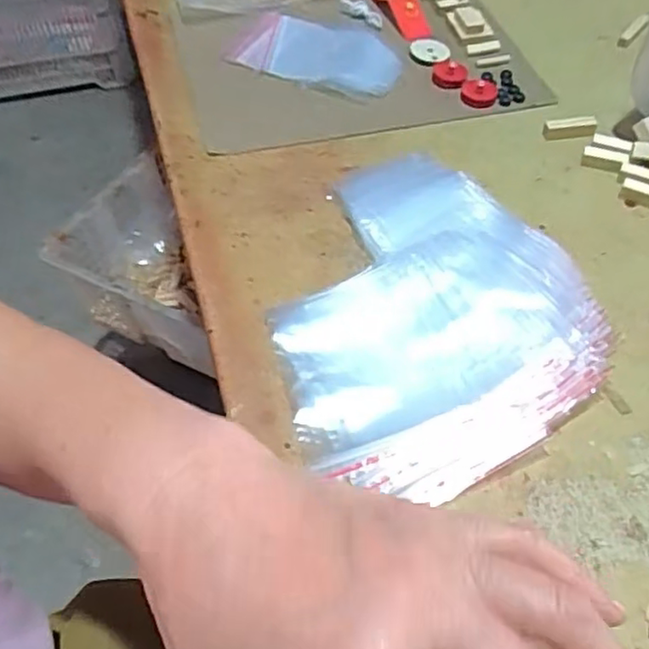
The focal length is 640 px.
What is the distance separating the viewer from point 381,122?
20.53 inches

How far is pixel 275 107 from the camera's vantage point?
54.5cm

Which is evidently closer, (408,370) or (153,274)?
(408,370)

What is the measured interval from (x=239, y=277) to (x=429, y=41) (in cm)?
31.3

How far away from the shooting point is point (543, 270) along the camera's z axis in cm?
39.4

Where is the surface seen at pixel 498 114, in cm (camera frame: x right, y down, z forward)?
(14.1, -16.8, 52.7)

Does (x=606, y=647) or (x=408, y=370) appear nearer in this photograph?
(x=606, y=647)

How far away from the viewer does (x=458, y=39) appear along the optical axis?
584mm

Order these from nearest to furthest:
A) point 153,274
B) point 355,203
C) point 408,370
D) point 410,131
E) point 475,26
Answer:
1. point 408,370
2. point 355,203
3. point 410,131
4. point 475,26
5. point 153,274

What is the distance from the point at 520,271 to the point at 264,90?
0.283 metres

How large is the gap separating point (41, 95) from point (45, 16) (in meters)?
0.187

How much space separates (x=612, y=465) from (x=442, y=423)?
0.094m

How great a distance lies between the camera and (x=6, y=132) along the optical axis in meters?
1.772

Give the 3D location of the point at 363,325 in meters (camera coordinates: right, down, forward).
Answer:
(0.024, 0.001, 0.380)

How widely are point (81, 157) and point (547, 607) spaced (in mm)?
1778

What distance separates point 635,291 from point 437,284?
133 mm

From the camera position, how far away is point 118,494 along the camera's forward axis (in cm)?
20.5

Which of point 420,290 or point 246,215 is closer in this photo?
point 420,290

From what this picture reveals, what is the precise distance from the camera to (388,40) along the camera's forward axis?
1.953ft

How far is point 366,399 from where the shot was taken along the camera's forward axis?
34.8 centimetres

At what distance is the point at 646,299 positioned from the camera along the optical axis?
40.3 centimetres

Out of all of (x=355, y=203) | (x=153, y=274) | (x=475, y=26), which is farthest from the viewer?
(x=153, y=274)

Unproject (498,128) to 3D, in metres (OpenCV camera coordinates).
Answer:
(0.139, -0.154, 0.517)
